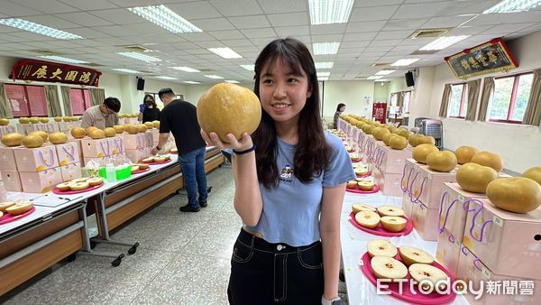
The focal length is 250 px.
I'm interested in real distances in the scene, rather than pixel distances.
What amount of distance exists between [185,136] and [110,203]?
1.14m

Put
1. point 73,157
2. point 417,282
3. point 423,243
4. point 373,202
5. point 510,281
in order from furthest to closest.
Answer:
point 73,157, point 373,202, point 423,243, point 417,282, point 510,281

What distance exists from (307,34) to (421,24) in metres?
2.05

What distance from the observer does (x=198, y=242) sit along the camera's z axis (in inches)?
107

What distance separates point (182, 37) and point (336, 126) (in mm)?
4457

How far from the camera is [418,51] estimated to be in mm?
6641

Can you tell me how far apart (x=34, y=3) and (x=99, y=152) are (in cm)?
270

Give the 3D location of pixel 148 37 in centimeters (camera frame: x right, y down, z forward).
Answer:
(-256, -241, 518)

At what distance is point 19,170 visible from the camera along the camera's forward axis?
2.09 metres

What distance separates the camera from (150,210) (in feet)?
11.6

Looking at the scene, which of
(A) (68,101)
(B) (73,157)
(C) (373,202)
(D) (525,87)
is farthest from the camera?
(A) (68,101)

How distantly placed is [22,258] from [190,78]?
12.1 metres

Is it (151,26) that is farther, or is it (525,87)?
(525,87)

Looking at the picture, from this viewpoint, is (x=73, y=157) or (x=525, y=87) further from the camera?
(x=525, y=87)

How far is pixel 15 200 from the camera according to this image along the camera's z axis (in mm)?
1970

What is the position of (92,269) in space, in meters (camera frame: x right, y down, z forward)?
(-1.61, 1.06, 2.24)

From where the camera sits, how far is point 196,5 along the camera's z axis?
3572 mm

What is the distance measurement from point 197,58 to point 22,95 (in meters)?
5.72

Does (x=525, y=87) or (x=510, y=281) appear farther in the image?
(x=525, y=87)

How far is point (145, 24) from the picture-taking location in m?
4.41

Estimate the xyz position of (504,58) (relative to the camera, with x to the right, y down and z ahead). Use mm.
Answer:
(5143, -2071, 5434)

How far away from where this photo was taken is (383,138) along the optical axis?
216 centimetres

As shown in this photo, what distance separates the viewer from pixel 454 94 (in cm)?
818
